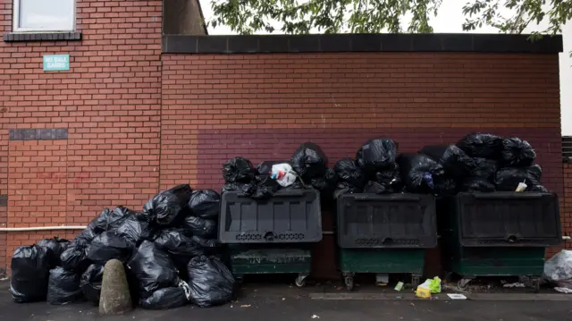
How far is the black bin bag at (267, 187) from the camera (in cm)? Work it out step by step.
Edge pixels: (254, 187), (280, 187)
Actual size ≈ 29.3 cm
Size in pixels = 280 - 254 = 26 px
Focal length ≈ 410 px
Distance = focal length · actual size / size in pixels = 410 · 29.3 / 26 = 462.0 cm
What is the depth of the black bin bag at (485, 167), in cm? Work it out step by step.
Edge pixels: (472, 159), (497, 164)
Actual size ≈ 29.4 cm
Size in pixels = √((497 - 472)² + (164 - 159)²) = 25 px
Distance = focal length · actual size / size in pixels = 410 · 29.4 / 25 = 482.2 cm
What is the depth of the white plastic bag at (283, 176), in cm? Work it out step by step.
Edge pixels: (270, 175), (297, 175)
Actual size ≈ 32.2 cm
Size in pixels = 297 - 270 = 27 px
Distance = focal length · actual size / size in pixels = 410 · 32.2 / 27 = 489.0 cm
